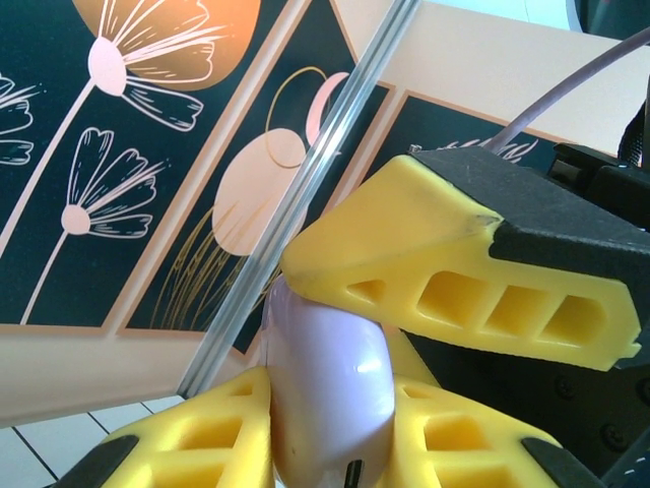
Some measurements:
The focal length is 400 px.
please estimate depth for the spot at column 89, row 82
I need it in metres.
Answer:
0.402
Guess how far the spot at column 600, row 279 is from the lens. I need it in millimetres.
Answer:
69
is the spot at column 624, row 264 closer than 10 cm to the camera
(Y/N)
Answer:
Y
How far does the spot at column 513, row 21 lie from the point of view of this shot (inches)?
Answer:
30.0
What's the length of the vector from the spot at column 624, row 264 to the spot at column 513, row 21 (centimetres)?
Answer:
87.7
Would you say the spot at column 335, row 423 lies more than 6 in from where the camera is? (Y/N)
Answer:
N
